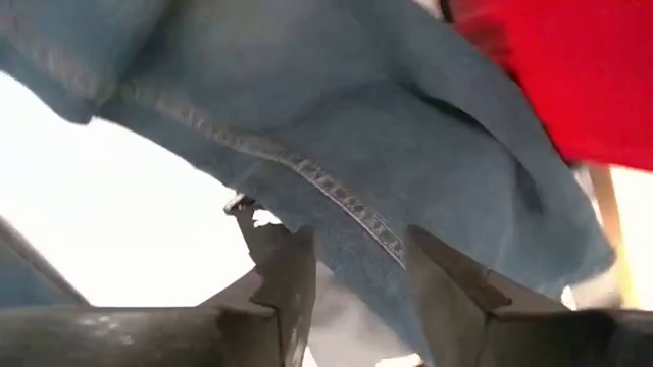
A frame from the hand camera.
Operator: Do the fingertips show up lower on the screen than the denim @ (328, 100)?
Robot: Yes.
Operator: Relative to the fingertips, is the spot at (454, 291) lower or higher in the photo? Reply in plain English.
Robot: In the photo, the spot at (454, 291) appears lower than the fingertips.
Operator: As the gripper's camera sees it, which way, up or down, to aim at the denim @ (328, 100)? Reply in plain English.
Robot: The answer is up.
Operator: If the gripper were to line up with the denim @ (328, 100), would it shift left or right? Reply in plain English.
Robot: Easy: left.
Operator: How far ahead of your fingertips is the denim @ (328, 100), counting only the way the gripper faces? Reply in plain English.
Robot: 12.8 cm ahead.
